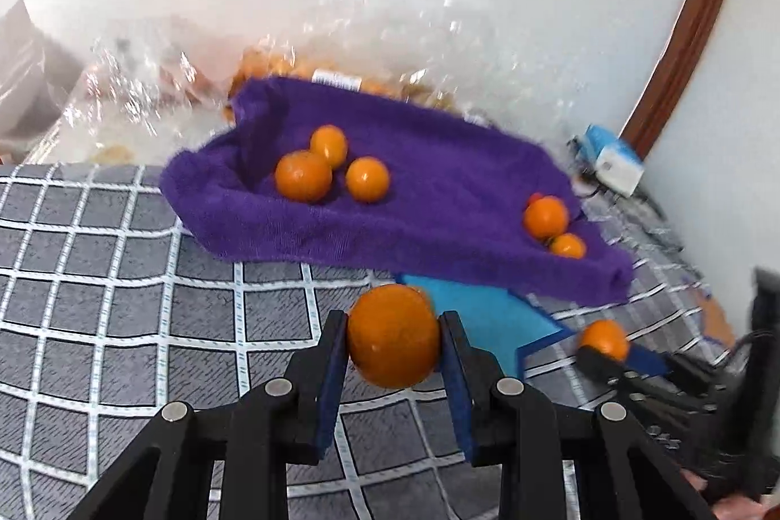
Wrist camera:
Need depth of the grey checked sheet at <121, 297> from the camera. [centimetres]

~15.5 centimetres

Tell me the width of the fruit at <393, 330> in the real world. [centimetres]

~2.9 centimetres

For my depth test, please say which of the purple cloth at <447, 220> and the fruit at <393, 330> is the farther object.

the purple cloth

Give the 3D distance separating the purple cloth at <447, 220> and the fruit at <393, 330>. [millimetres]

~196 millimetres

